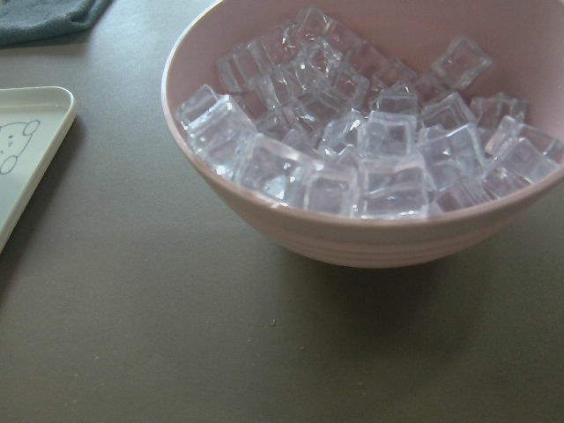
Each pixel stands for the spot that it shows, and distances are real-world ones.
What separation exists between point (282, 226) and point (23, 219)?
22.1 cm

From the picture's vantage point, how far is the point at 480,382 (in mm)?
191

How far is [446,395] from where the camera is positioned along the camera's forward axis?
19.0 centimetres

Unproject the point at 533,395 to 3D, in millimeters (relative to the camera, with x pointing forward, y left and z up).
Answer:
(185, -114, -83)

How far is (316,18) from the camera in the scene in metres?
0.259

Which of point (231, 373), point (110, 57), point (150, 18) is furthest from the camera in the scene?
point (150, 18)

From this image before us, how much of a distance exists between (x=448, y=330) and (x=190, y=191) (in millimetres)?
180

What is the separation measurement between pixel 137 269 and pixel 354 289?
13.0 centimetres

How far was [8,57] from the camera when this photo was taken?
40.8 centimetres

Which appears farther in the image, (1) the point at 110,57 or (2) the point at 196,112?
(1) the point at 110,57

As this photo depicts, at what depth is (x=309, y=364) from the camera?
8.05 inches

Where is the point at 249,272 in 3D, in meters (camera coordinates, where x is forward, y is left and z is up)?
(0.238, 0.019, -0.034)

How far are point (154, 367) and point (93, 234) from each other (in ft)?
0.337

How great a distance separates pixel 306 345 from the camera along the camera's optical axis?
21.0cm

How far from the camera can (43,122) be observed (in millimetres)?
336

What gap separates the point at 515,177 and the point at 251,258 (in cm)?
14.3

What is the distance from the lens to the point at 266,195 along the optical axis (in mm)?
148

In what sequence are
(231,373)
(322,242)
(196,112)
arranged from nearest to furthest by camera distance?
(322,242) < (196,112) < (231,373)

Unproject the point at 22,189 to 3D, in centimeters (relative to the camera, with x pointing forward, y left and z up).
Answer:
(28.1, 17.9, 1.7)

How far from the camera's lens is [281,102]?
233 millimetres

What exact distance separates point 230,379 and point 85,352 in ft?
0.271

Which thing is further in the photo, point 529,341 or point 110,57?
point 110,57

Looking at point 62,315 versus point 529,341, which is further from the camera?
point 62,315
